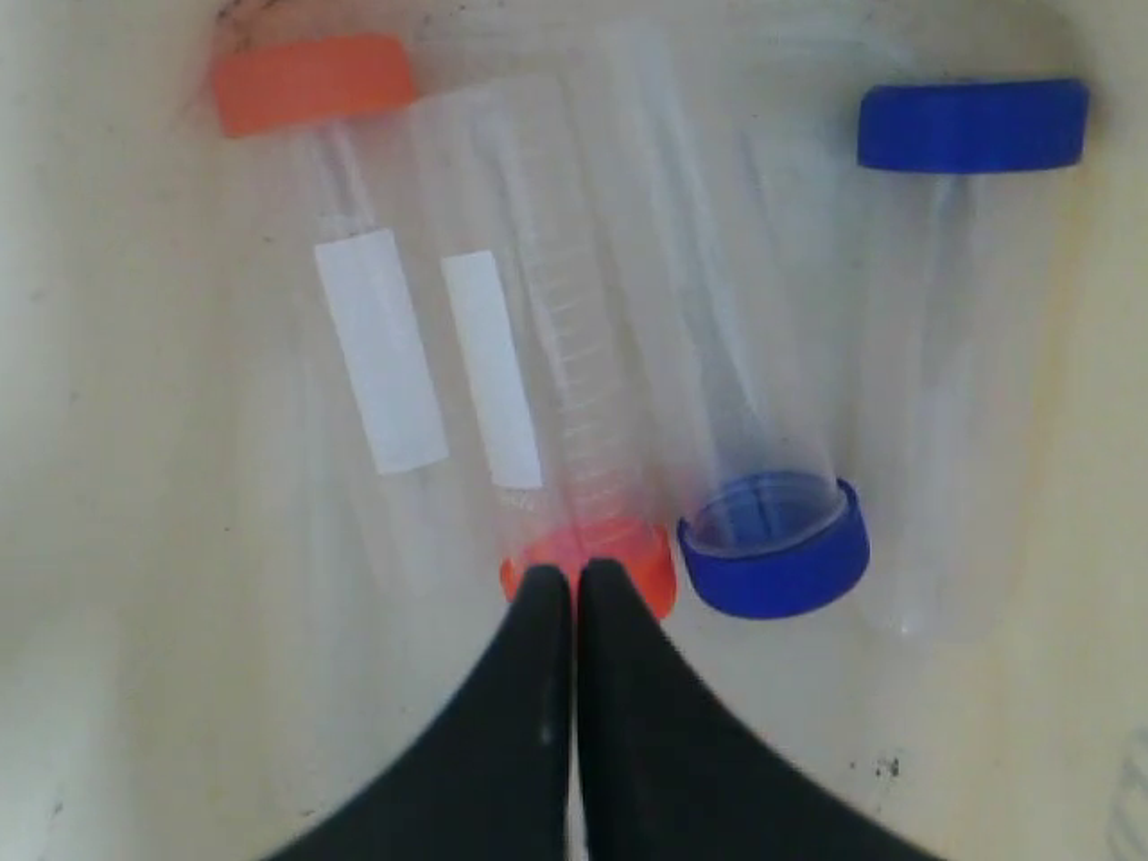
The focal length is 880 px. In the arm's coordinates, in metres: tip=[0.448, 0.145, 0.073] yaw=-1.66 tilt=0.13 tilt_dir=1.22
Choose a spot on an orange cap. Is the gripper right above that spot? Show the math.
Orange cap: at (273, 88)
Where the gripper would land: (608, 438)
Offset right in the image ≈ -0.056 m
Offset up in the image ≈ 0.069 m
Image right, in the arm's axes = (cos(yaw), sin(yaw)) = (cos(-1.66), sin(-1.66)) = (-0.089, -0.996)
Image up, in the arm's axes = (-sin(yaw), cos(yaw)) = (0.996, -0.089)
Move = offset right * image right + offset up * image up = -0.056 * (-0.089, -0.996) + 0.069 * (0.996, -0.089) = (0.074, 0.050) m
Goal = tip + move = (0.448, 0.145) + (0.074, 0.050) = (0.522, 0.195) m
Length of the move = sqrt(0.074^2 + 0.050^2) = 0.089 m
Lined up (within 0.02 m)? 0.089 >= 0.02, so no
